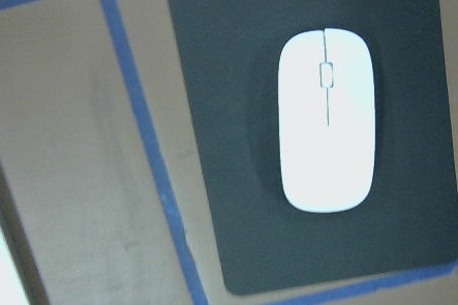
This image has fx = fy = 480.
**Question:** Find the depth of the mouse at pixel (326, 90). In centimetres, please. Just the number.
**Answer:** 29.5

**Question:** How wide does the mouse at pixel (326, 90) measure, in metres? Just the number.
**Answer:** 0.060

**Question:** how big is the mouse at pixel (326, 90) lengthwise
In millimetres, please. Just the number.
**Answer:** 114

